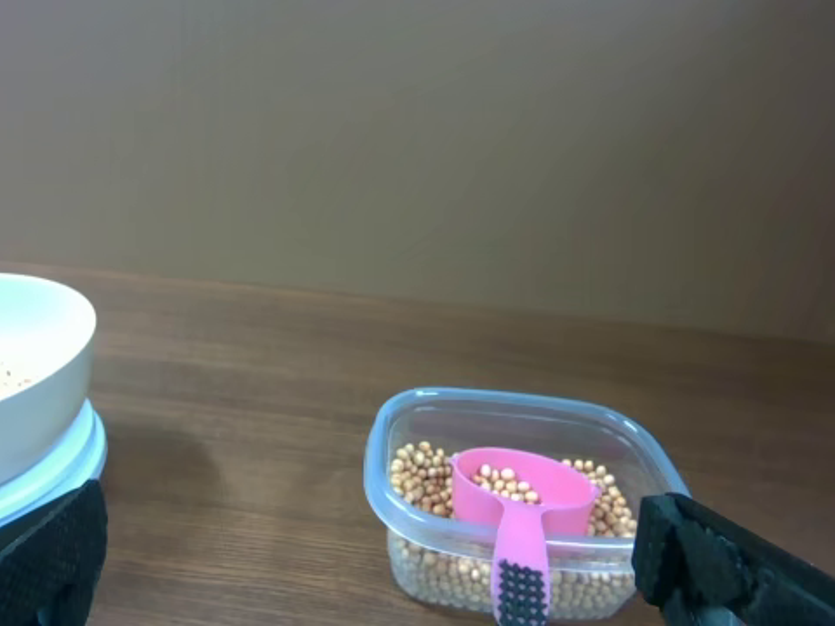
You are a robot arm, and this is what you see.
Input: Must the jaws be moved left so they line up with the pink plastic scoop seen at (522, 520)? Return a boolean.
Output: False
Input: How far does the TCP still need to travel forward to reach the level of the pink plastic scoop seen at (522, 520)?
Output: 11.7 cm
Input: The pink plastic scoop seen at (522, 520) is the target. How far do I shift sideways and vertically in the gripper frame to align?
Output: 6.2 cm right, then 11.7 cm down
